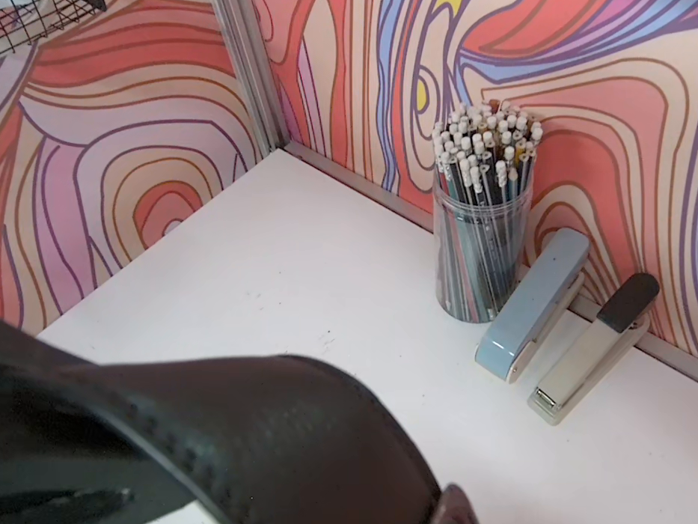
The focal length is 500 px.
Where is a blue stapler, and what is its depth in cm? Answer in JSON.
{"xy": [546, 290], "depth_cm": 47.1}
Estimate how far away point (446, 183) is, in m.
0.411
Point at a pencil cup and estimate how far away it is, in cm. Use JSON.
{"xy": [476, 230], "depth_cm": 43.2}
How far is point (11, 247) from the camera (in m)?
0.559
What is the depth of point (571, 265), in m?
0.479
